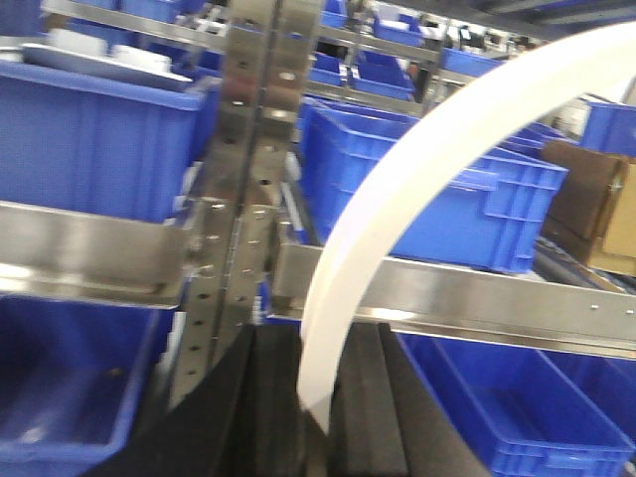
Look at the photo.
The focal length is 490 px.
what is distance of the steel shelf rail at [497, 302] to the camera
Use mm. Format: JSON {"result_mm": 685}
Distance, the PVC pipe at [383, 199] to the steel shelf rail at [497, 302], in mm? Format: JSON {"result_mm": 660}
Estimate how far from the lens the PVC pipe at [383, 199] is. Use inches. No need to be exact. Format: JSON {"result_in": 3}
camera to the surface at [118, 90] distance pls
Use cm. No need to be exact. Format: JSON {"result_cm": 53}
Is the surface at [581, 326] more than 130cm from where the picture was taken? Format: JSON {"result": false}
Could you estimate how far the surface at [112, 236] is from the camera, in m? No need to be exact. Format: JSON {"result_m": 0.56}
